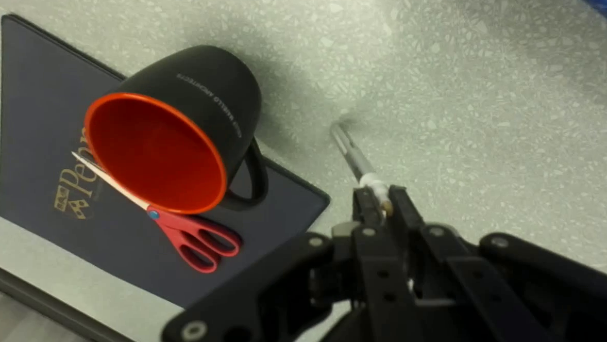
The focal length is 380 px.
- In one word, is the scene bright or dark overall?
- Bright
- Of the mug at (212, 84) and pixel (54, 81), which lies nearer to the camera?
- The mug at (212, 84)
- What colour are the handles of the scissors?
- Red
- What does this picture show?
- A black robotic gripper holds a thin metallic tool over a speckled surface, near a mug and a pair of scissors on a dark folder.
